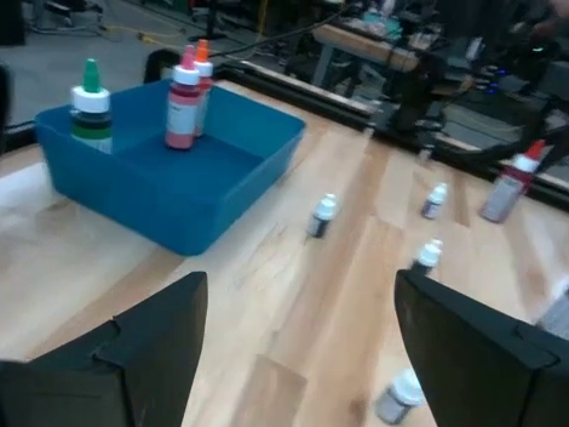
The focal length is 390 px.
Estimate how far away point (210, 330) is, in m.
0.288
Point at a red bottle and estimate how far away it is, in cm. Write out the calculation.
Position in the image: (512, 183)
Endpoints: (485, 219), (544, 143)
Apparent size = √((544 − 485)² + (219 − 143)²) = 96 px
Physical size ≈ 12.3 cm
Distance from the camera = focal length × physical size / apparent size = 390 × 12.3 / 96 = 50.0 cm
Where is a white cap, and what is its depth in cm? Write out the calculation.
Position in the image: (407, 390)
Endpoints: (401, 375), (414, 405)
Apparent size = √((414 − 401)² + (405 − 375)²) = 33 px
Physical size ≈ 2.0 cm
Distance from the camera = focal length × physical size / apparent size = 390 × 2.0 / 33 = 23.6 cm
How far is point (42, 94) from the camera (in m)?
2.427
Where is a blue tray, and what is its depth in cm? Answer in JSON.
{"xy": [173, 193], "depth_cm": 30.7}
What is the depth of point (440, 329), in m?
0.082
